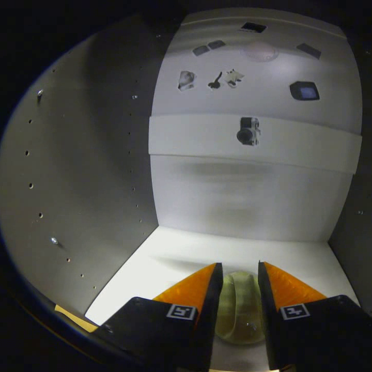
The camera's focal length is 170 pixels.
Distance of the white cabinet at 244,196 from the lens? Spell it out. twenty-five centimetres
Who is nearer to the camera, pixel 323,230 or pixel 331,113? pixel 331,113
How far does pixel 201,117 lie from the point of view of this shot? Spell it out. twenty-three centimetres
How far is it from pixel 205,79 over to pixel 201,117? Spell it out. eight centimetres
Estimate the distance between the camera and pixel 191,81. Spell it out. twenty-two centimetres
